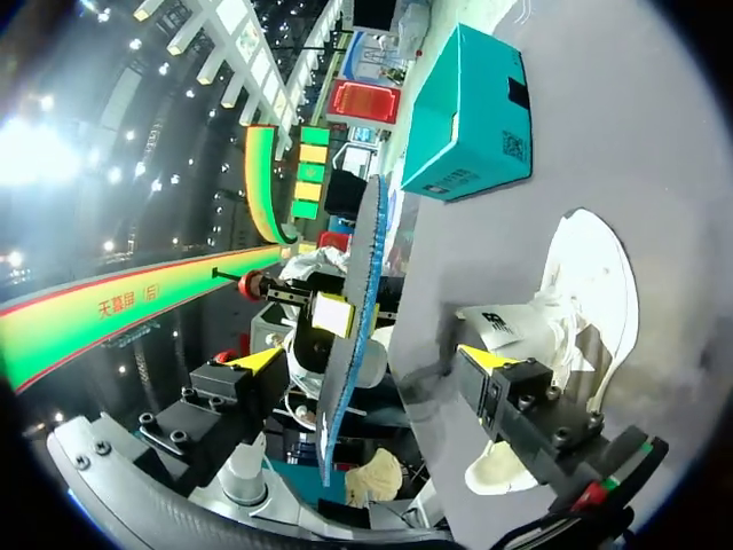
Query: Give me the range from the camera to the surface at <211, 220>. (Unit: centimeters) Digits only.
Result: 557.4
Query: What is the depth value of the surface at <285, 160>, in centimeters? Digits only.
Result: 695.3
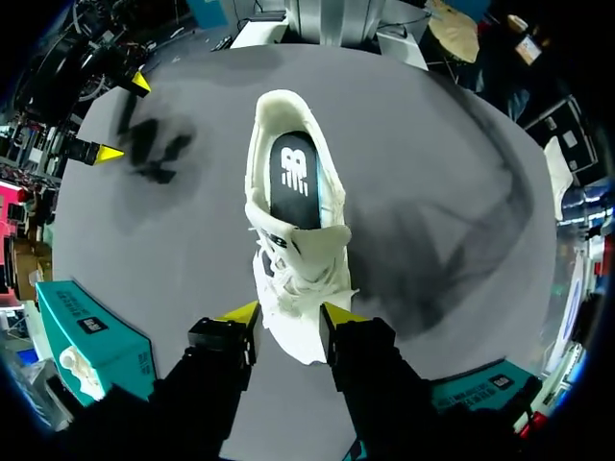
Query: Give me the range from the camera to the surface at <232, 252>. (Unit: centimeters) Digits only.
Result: 25.8
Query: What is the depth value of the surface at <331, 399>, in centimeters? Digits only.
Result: 22.8
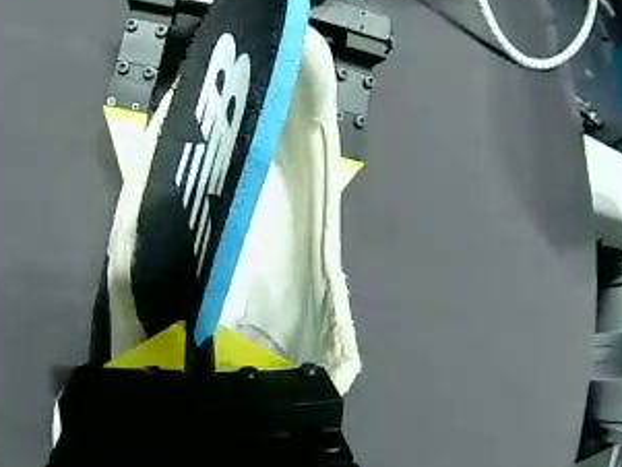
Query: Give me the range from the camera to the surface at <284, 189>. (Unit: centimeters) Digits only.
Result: 16.7
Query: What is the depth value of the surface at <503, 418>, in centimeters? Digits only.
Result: 27.9
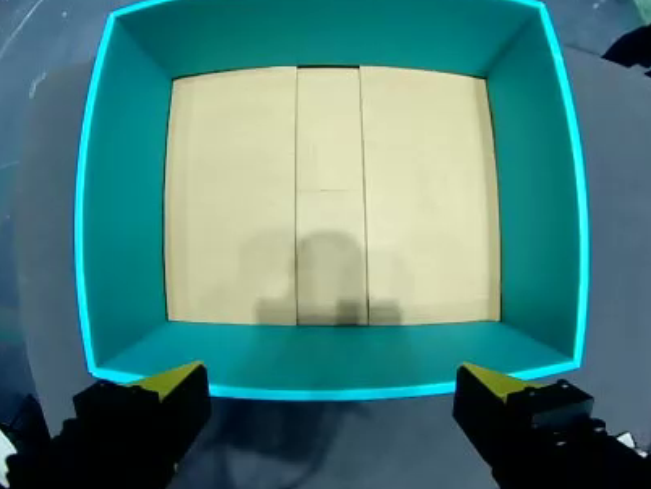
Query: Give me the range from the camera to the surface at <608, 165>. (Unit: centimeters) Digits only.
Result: 32.6
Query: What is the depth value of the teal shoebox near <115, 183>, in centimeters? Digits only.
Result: 24.8
